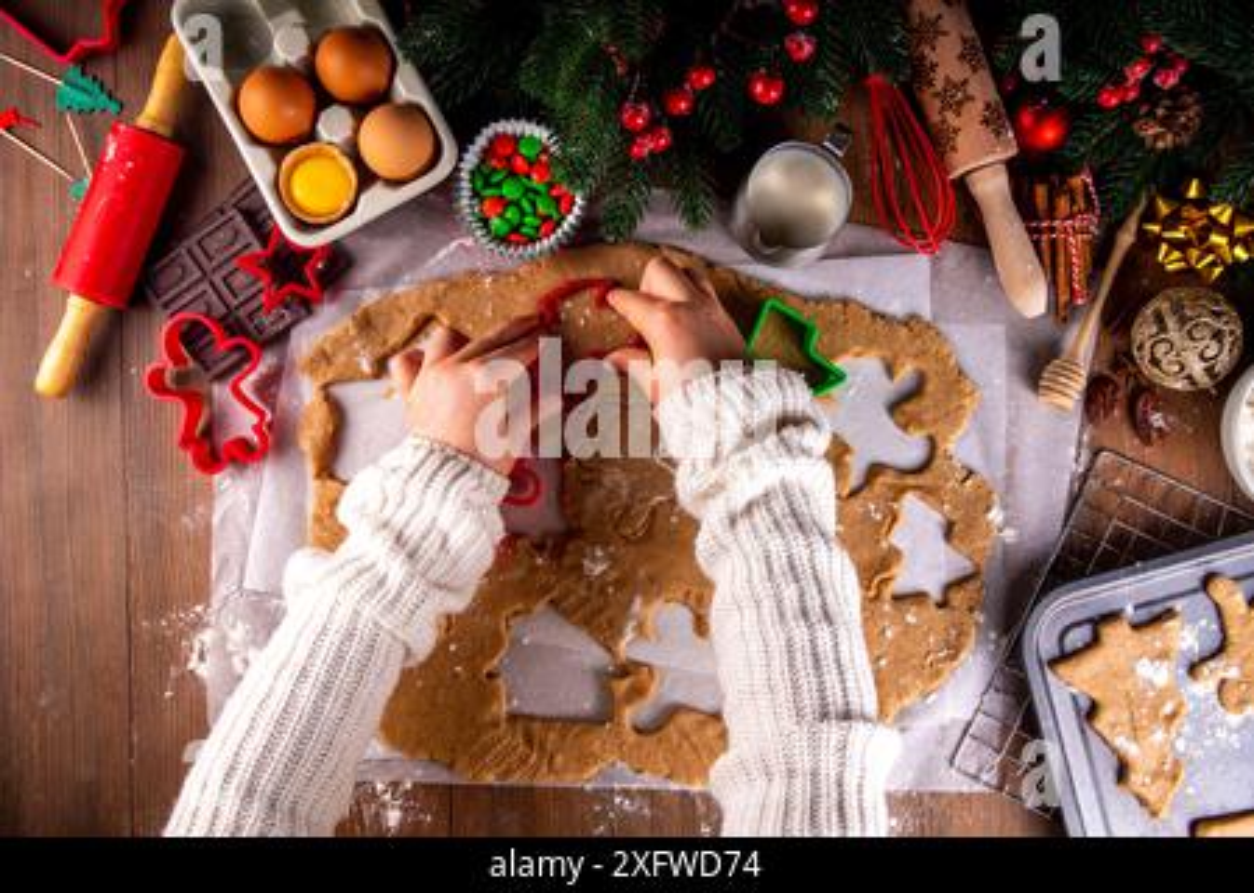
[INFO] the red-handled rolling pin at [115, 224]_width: 1.6 inches
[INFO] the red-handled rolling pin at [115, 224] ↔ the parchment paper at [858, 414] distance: 16.3 inches
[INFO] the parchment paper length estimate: 18.4 inches
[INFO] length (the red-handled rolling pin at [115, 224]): 7.8 inches
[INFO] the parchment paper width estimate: 12.5 inches
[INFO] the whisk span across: 1.6 inches
